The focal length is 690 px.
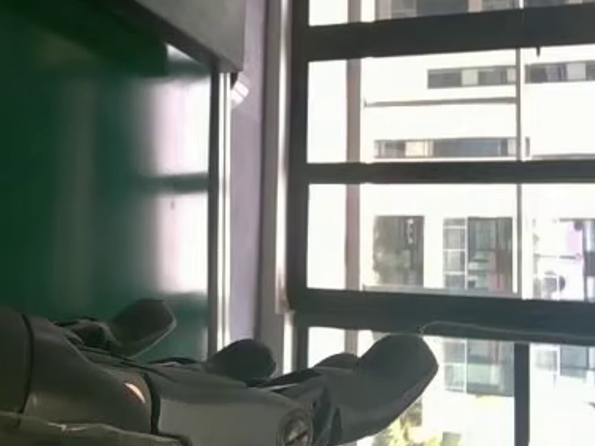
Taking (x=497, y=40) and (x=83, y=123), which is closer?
(x=83, y=123)

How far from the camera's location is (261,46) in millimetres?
2518

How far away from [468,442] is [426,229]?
2.595 feet

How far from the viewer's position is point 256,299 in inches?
95.12

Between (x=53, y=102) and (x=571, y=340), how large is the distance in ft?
7.32

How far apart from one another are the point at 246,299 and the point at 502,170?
104.0cm

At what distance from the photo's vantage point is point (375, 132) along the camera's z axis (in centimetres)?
270.2

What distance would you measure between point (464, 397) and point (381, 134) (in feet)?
3.39

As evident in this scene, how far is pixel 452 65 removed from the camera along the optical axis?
2.60 metres

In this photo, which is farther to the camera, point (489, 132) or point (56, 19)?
point (489, 132)

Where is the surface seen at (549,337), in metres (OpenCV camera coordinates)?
(0.871, 0.394, 2.467)

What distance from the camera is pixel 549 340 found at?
2470 millimetres

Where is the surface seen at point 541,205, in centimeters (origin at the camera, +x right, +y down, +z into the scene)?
(86.5, -6.6, 250.2)

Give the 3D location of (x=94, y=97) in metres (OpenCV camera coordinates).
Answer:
(-0.204, -0.126, 0.665)

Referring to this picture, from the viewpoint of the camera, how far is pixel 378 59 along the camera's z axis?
269.8cm

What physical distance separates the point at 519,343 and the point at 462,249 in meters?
0.38

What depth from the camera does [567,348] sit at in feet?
8.13

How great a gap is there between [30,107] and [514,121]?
2.22m

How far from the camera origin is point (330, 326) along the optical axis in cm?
273.5

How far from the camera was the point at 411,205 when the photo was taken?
2.65 meters
